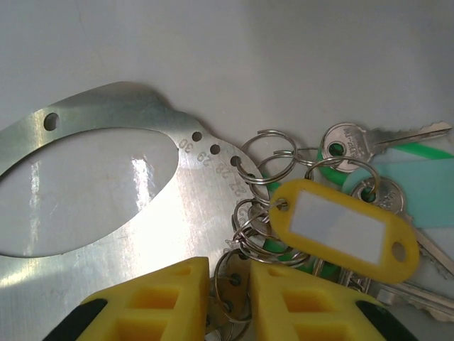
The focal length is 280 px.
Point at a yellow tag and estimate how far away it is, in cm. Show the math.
Pixel: (360, 237)
Endpoints: (332, 263), (357, 199)
Size in the image = √((357 - 332)² + (263 - 199)²) = 69 px
Real size ≈ 2.0 cm
Distance from the camera = focal length × real size / size in the image = 280 × 2.0 / 69 = 8.1 cm
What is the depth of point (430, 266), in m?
0.088
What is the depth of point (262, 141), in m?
0.109
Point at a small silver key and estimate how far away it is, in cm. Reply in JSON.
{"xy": [404, 293], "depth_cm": 8.8}
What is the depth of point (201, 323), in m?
0.079
